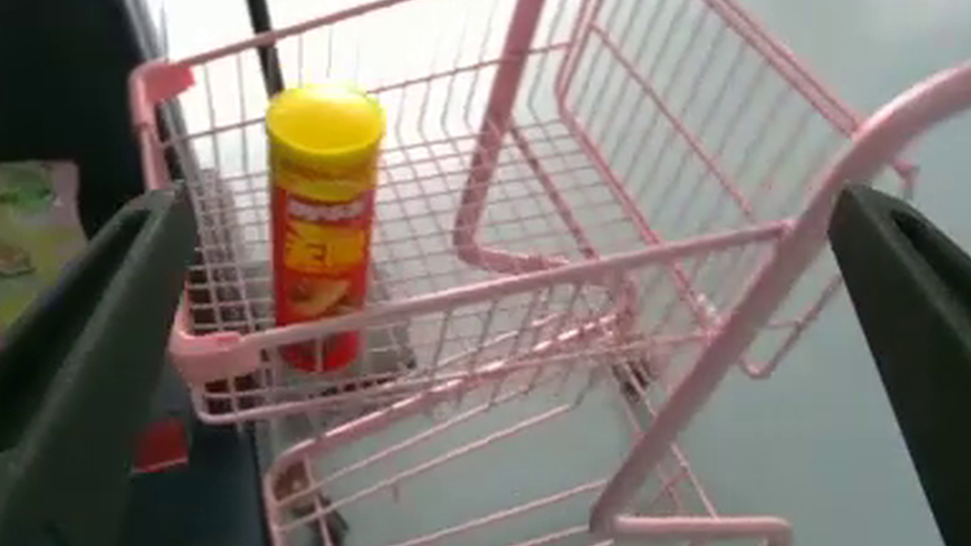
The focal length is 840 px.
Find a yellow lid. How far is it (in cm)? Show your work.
Position in the image: (327, 117)
Opposite edges: (266, 125), (383, 125)
Span in pixels = 383 − 266 = 117 px
Real span ≈ 6.7 cm
Depth = focal length × real span / span in pixels = 840 × 6.7 / 117 = 48.1 cm
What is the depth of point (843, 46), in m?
2.070
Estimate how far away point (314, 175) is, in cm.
48.5
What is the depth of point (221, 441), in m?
1.086
